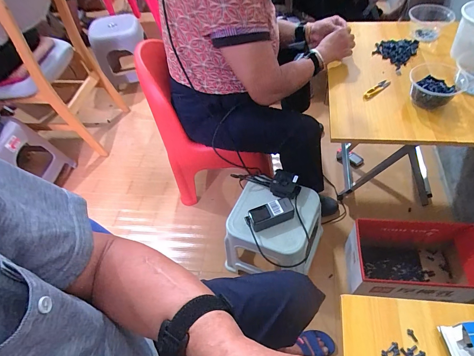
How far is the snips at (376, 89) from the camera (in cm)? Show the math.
Edges: (363, 98), (389, 80)
Actual size ≈ 8.9 cm
Size in the image = sqrt((389 - 363)^2 + (98 - 80)^2) = 32 px
Focal length ≈ 270 px
Distance = focal length * actual size / size in the image = 270 * 8.9 / 32 = 75.1 cm
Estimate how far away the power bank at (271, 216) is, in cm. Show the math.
Edges: (251, 222), (293, 205)
Actual size ≈ 13.6 cm
Size in the image = sqrt((293 - 251)^2 + (222 - 205)^2) = 45 px
Distance = focal length * actual size / size in the image = 270 * 13.6 / 45 = 81.6 cm
